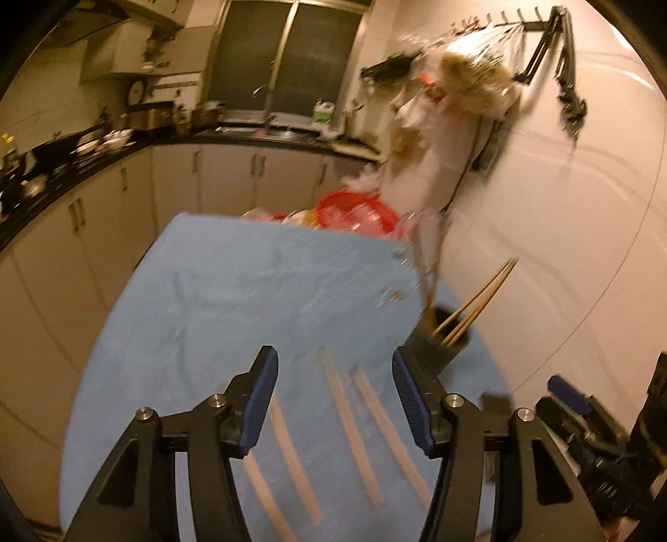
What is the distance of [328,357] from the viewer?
1.187 feet

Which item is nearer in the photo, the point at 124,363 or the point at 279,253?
the point at 124,363

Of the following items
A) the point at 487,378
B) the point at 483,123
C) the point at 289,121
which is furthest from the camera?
the point at 289,121

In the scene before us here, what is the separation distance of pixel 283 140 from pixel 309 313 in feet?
4.155

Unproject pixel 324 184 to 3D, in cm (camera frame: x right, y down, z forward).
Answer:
(-5.0, -62.2, 147.7)

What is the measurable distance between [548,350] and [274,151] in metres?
1.515

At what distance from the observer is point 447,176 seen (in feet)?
2.558

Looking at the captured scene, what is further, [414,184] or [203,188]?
[203,188]

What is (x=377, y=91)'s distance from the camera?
136.9 centimetres

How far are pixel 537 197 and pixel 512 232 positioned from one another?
0.386ft

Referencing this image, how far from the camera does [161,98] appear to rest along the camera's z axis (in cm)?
123.5

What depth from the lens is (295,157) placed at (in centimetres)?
134.3

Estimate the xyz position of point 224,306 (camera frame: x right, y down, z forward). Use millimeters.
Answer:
(-173, 32, 383)

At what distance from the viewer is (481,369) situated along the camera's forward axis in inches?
16.11

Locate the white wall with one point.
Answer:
(563, 209)

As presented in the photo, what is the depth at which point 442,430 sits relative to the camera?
2.58 inches

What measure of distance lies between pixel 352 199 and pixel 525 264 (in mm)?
725

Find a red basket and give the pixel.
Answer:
(354, 211)

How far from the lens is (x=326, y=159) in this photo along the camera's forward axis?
1.371 metres
